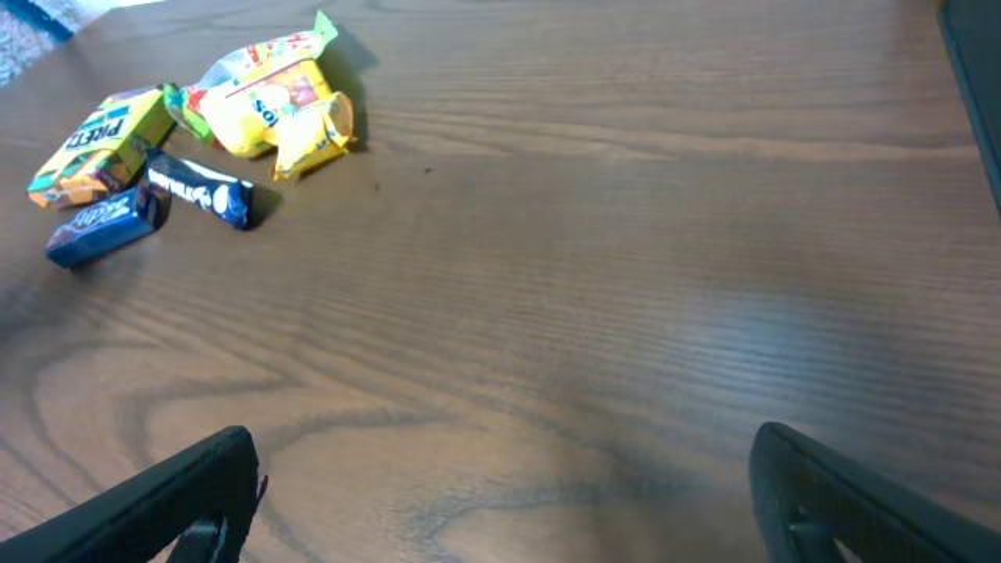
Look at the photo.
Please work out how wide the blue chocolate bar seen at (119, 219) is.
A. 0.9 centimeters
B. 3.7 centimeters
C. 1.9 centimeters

B

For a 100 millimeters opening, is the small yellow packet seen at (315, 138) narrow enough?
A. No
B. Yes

B

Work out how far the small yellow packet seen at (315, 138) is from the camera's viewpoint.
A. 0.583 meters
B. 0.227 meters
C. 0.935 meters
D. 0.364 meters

D

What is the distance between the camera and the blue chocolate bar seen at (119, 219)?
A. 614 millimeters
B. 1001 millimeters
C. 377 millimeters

C

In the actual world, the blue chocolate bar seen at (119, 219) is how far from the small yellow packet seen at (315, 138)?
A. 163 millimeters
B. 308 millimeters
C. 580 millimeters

A

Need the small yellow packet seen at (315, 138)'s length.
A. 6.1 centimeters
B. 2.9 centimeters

A

